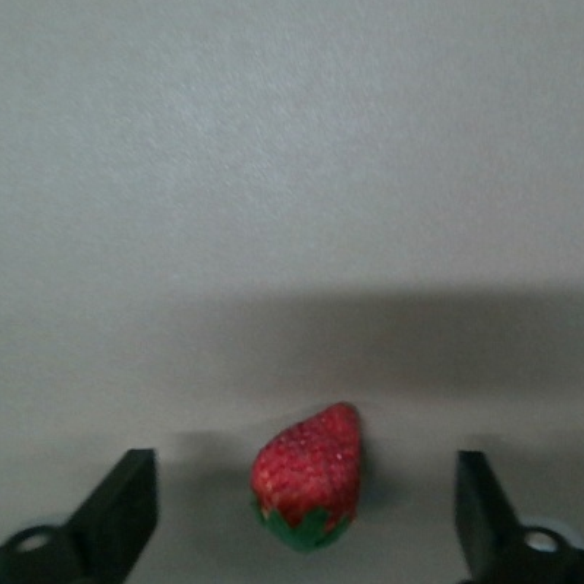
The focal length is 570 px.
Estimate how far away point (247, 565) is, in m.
0.174
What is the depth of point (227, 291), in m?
0.170
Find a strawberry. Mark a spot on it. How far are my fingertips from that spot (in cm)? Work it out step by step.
Where the fingertips would meet: at (306, 468), depth ≈ 16.4 cm
Strawberry: at (305, 470), depth ≈ 14.5 cm
Forward = object depth - fingertip depth = 14.5 - 16.4 = -1.9 cm
Right of the fingertips ≈ 0.1 cm
Down from the fingertips ≈ -0.7 cm
Straight-line distance = √(forward² + right² + down²) = √((-1.9)² + 0.1² + (-0.7)²) = 2.0 cm
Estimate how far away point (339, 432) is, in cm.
15.6
